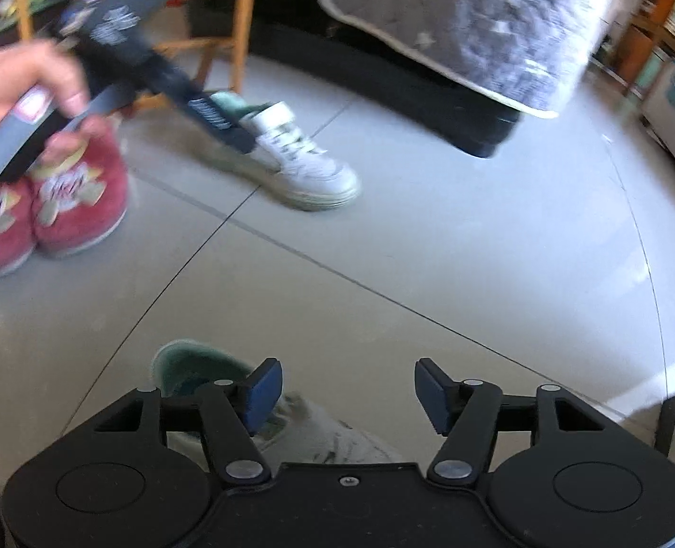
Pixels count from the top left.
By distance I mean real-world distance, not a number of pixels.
Question: How much distance lies between the point at x=574, y=379 and the point at x=556, y=170, point to point?
Answer: approx. 15.0in

Question: How much distance lies between the point at x=82, y=74 and the point at x=210, y=32, point to point?
Answer: approx. 18.1in

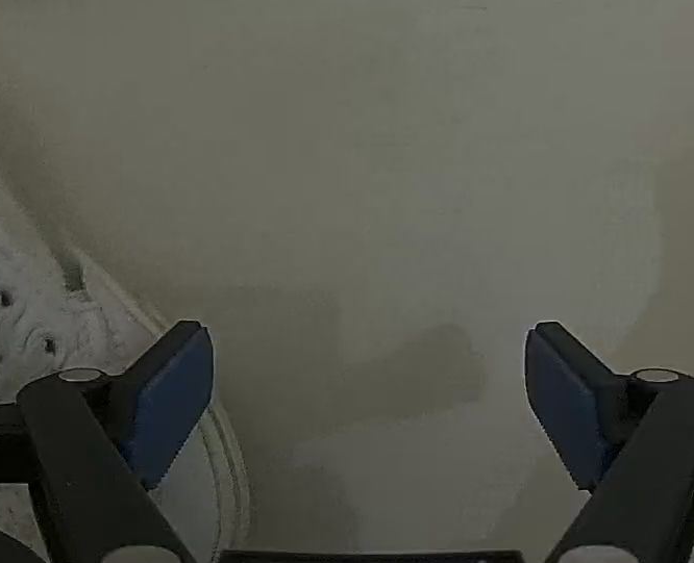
Question: How much distance lies between the point at x=333, y=153 and the point at x=602, y=321, point to point?
Answer: approx. 3.3in

Question: How much distance lies between the point at x=487, y=368 and the point at x=494, y=198, point to point?
Answer: approx. 1.7in

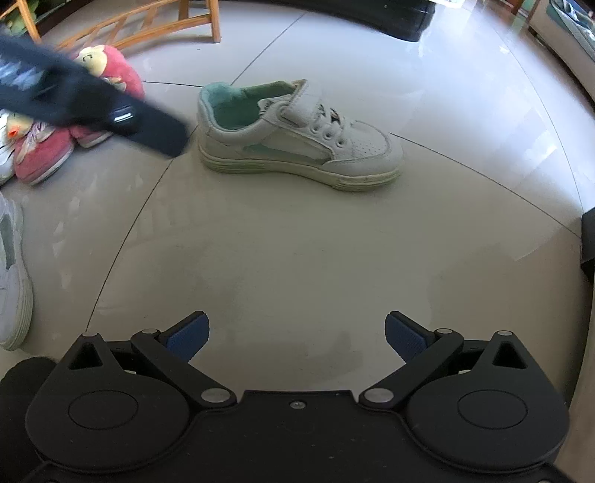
Question: How much distance lies between the point at x=258, y=230 and the point at x=245, y=340, point to point?
Answer: approx. 3.5in

Question: How much distance lies between the point at x=499, y=101 and the point at x=244, y=206, point to point?
Answer: approx. 18.7in

